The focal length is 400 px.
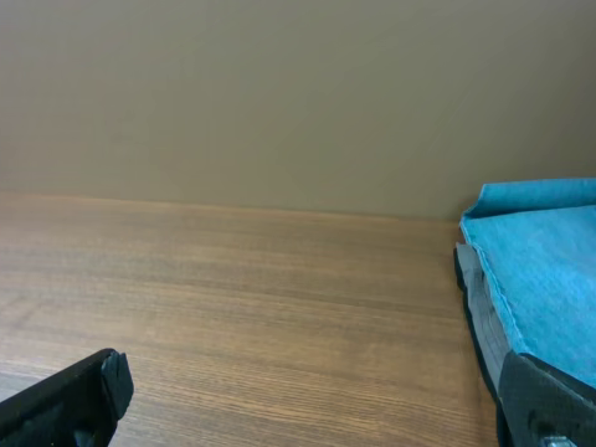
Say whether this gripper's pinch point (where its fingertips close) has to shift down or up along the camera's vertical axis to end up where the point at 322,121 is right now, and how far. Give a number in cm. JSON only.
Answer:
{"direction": "up", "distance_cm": 18.0}

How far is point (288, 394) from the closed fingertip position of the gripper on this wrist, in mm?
252

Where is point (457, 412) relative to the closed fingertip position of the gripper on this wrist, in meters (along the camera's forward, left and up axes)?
(0.206, -0.118, -0.110)

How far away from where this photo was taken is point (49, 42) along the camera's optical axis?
0.61m

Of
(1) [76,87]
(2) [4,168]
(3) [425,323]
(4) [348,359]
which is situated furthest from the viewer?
(2) [4,168]

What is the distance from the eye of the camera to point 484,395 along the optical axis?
1.029 feet

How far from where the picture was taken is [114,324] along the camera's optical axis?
1.346 ft

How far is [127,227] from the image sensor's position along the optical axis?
24.23 inches

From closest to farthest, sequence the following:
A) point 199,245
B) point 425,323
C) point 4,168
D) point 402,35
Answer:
point 425,323 → point 402,35 → point 199,245 → point 4,168

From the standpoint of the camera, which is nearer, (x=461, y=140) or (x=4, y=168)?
(x=461, y=140)

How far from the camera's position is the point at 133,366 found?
1.170ft

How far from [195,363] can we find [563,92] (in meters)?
0.53

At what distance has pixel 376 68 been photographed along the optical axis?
52.3 centimetres

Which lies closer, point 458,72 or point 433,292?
point 433,292

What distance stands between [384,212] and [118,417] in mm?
552

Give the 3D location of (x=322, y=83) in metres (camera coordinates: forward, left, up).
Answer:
(0.548, -0.034, 0.191)

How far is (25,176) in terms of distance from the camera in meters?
0.74

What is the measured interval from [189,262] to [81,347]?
16.1 cm

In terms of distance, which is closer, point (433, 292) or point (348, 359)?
point (348, 359)

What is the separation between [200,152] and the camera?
0.64m

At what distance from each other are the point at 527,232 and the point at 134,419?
0.46 m

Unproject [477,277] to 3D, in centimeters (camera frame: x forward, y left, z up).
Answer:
(42.4, -19.3, -5.8)

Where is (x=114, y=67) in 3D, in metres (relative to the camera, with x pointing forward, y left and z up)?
(0.604, 0.270, 0.231)

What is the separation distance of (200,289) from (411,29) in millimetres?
405

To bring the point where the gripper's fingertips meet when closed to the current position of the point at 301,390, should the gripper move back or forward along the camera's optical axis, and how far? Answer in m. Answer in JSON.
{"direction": "forward", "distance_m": 0.231}

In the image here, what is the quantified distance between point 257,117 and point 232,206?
15.8 cm

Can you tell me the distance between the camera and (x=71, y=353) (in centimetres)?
37.6
